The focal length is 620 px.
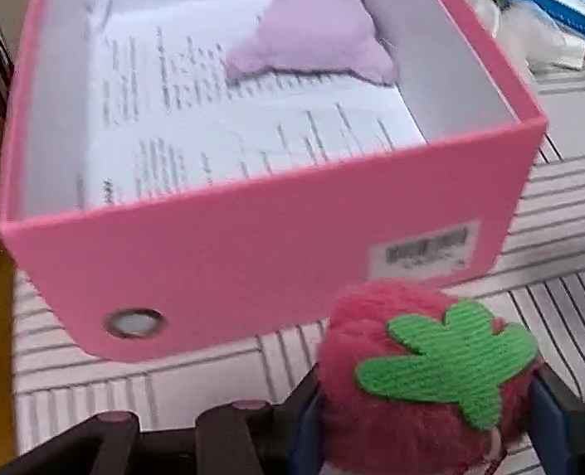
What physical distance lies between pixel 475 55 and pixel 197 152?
0.562 ft

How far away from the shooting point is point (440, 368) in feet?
0.425

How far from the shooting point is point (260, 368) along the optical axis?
0.281 metres

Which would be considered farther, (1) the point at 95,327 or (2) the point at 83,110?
(2) the point at 83,110

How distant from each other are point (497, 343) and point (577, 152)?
0.851 ft

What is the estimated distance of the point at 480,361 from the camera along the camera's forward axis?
0.134 meters

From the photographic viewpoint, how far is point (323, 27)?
375 millimetres

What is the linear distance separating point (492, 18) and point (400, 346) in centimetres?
28.8

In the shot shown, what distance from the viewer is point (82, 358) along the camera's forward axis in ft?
0.944

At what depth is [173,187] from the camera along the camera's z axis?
1.127 ft

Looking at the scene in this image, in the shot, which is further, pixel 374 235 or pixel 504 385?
pixel 374 235

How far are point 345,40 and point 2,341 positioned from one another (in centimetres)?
93.6

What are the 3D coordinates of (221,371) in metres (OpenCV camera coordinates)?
(-0.034, 0.061, 0.282)

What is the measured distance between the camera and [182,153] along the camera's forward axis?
35.7 cm

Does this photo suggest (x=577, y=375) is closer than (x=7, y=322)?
Yes

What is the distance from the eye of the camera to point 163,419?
26.9 centimetres

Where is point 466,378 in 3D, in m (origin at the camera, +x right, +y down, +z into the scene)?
(0.038, 0.031, 0.130)
